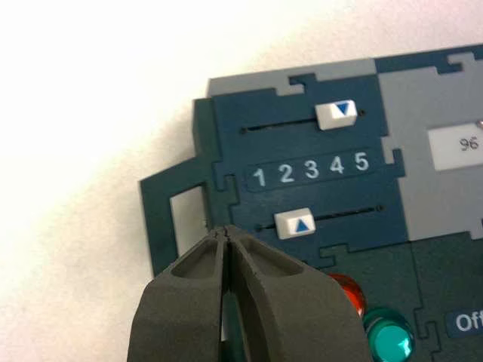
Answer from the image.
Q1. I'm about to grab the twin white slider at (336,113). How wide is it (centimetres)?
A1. 2.0 cm.

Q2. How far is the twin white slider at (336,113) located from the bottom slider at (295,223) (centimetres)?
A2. 6.3 cm.

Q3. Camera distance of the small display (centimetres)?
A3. 19.3 cm.

